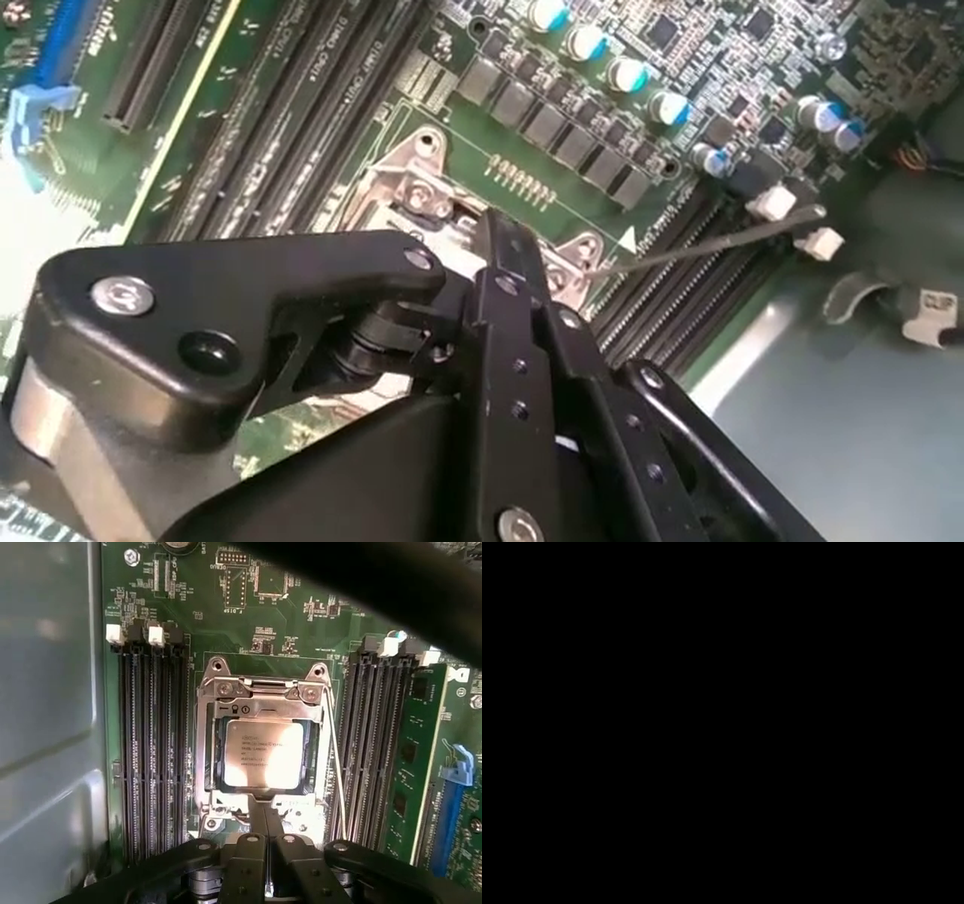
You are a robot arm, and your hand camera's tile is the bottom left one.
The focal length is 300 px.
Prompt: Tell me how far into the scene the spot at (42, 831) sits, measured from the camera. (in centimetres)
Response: About 12.6 centimetres.

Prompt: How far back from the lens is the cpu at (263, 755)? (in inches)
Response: About 6.5 inches.

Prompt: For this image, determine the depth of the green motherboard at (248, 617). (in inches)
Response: About 6.2 inches.

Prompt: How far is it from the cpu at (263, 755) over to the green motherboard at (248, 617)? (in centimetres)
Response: About 7.5 centimetres.

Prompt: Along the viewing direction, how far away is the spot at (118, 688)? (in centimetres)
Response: About 16.1 centimetres.

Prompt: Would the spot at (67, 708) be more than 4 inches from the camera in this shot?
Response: Yes.

